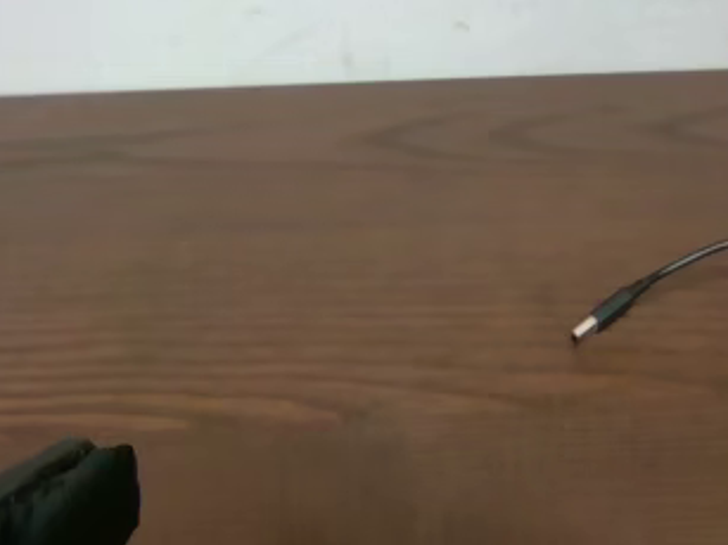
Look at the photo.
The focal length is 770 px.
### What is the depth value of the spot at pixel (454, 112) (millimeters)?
554 mm

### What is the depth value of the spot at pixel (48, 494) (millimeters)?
92 mm

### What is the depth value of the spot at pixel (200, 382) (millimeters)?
362 mm

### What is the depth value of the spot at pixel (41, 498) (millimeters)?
91 mm

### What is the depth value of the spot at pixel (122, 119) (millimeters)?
591 mm

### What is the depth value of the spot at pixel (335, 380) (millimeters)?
353 mm

